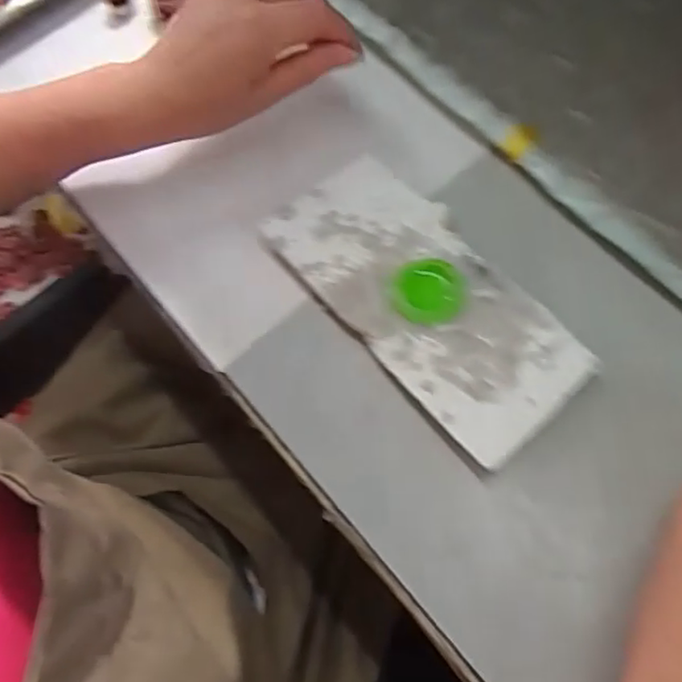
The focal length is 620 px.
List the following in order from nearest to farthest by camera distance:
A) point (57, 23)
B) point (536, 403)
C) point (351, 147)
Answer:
point (536, 403) → point (351, 147) → point (57, 23)

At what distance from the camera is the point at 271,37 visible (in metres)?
0.35

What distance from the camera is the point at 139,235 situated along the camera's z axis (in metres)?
0.41

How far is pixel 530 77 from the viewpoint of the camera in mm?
399

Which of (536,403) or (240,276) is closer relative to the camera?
(536,403)

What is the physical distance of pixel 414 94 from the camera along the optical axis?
415 millimetres

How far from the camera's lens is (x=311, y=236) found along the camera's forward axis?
1.222 feet

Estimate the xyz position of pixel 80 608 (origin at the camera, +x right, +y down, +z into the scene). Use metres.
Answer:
(-0.100, 0.102, 0.237)

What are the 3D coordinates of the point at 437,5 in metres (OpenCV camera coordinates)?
(0.068, -0.235, 0.435)

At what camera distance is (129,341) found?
614mm

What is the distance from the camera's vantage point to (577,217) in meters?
0.36

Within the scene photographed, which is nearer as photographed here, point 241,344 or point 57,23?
point 241,344

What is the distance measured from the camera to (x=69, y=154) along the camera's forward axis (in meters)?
0.38

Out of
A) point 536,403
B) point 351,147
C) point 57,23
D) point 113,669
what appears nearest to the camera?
point 113,669

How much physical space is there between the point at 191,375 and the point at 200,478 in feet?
0.37

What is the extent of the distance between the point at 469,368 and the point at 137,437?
13.80 inches

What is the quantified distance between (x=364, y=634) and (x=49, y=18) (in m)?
0.55

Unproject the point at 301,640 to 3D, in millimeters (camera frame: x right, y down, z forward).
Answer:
(-31, 240, 497)

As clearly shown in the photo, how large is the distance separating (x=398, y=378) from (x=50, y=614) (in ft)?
0.64

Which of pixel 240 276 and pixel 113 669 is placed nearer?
pixel 113 669

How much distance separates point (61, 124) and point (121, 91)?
0.130ft

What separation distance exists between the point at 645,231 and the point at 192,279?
266 millimetres

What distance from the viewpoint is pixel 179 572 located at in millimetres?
332
